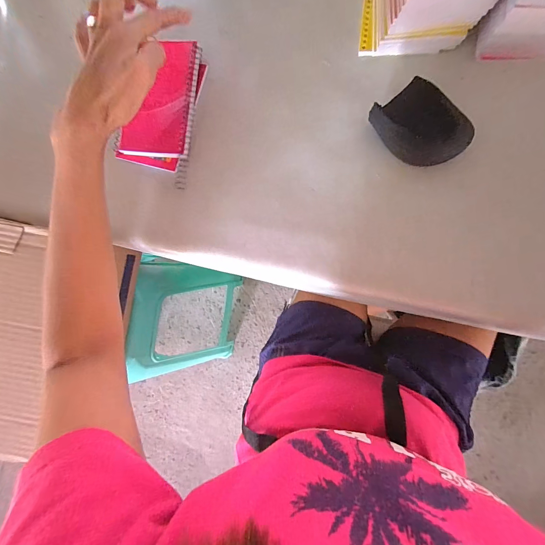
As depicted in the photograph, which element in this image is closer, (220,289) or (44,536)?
(44,536)

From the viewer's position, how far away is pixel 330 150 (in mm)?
315

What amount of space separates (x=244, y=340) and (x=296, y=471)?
0.923 m

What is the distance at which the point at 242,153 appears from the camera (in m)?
0.333

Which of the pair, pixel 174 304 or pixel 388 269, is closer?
pixel 388 269

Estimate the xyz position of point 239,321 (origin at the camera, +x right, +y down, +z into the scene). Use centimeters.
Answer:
(-12.5, 18.6, 113.8)

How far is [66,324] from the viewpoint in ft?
0.869

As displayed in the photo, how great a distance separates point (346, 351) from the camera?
452mm

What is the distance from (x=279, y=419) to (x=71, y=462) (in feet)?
0.809

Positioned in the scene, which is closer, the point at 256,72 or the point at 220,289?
the point at 256,72

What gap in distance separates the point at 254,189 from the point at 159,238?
0.410ft

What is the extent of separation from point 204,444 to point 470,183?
1.169 m

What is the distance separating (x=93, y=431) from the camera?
0.677ft

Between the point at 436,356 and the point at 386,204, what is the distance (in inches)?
10.70

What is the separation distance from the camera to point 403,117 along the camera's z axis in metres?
0.295

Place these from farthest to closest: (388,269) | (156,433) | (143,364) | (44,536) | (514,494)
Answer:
(156,433) > (514,494) > (143,364) > (388,269) > (44,536)

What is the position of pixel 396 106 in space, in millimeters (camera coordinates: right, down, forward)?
(123, -166, 298)

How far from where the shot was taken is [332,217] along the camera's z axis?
316 millimetres

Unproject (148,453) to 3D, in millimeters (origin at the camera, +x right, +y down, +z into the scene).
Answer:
(-487, 709, 1174)

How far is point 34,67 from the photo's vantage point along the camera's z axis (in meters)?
0.380

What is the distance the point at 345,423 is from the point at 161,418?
3.390 feet

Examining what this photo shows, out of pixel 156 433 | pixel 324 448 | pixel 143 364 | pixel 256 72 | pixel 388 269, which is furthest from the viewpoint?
pixel 156 433

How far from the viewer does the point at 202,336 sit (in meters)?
1.159
